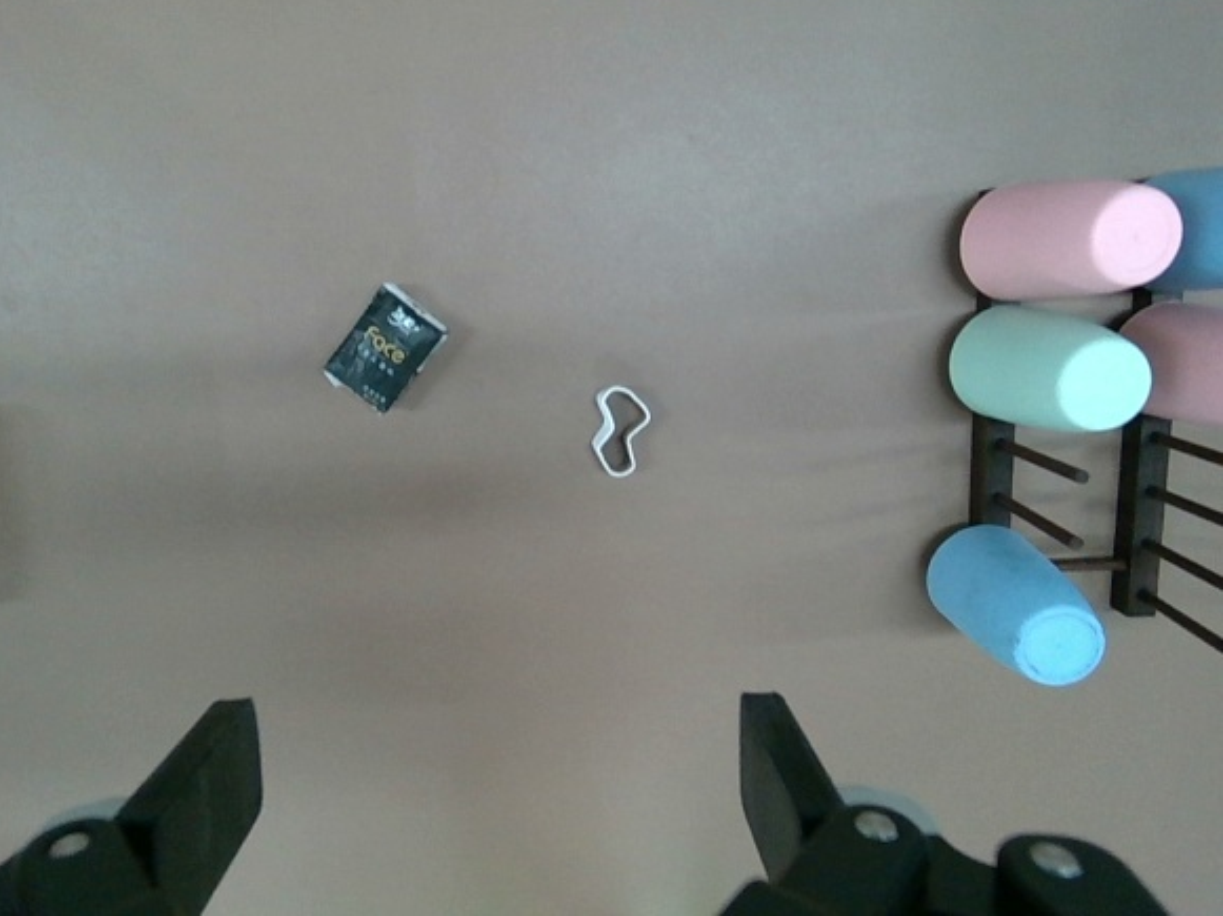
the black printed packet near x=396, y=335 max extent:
7.8 cm.
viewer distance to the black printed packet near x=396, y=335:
57.2 cm.
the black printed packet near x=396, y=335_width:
5.4 cm.
